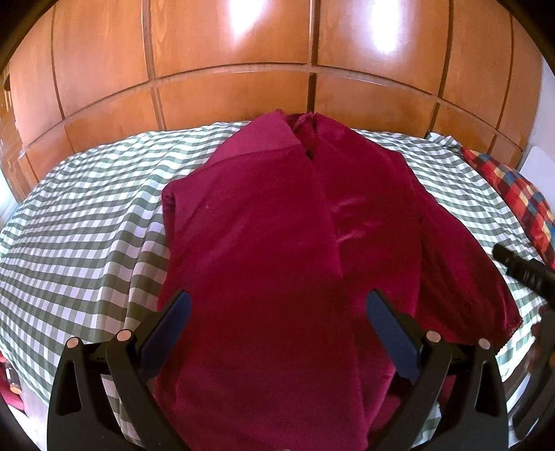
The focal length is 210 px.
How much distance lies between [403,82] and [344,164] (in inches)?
17.83

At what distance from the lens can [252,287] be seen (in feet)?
0.511

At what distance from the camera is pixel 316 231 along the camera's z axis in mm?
184

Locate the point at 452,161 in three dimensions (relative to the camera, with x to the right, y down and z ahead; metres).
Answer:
(0.465, -0.195, 0.405)

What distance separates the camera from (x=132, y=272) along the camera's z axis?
0.202 m

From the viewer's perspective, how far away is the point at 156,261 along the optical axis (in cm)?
20.3

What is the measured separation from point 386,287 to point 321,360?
8.0cm

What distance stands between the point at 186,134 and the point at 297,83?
303 mm

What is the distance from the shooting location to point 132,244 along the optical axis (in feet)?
0.730

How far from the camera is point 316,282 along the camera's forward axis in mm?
156

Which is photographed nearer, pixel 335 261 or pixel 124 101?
pixel 335 261

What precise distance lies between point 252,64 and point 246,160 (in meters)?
0.351

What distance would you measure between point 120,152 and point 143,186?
255 mm

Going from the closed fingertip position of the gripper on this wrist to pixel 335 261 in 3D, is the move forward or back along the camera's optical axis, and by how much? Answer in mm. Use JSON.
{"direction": "forward", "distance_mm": 35}

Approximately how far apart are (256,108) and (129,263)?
1.572 ft

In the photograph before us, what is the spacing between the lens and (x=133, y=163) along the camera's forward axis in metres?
0.373

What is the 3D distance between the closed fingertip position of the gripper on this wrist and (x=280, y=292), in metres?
0.022

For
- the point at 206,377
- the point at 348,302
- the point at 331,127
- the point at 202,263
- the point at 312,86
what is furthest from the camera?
the point at 312,86

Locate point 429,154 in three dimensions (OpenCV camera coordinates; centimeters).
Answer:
(38.0, -20.2, 41.4)

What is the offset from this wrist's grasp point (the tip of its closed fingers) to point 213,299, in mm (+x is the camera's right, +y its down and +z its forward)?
(-49, 14, 21)

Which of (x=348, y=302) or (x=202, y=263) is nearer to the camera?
(x=348, y=302)

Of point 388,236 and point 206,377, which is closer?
point 206,377

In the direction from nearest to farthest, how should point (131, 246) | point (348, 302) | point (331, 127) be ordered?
point (348, 302) → point (131, 246) → point (331, 127)

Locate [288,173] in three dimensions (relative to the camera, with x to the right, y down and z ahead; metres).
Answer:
(0.012, -0.071, 0.241)

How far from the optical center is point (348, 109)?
49.6 centimetres

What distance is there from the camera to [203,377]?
0.111m

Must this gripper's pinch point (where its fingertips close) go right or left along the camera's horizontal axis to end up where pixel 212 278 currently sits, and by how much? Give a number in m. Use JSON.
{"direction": "left", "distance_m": 0.052}
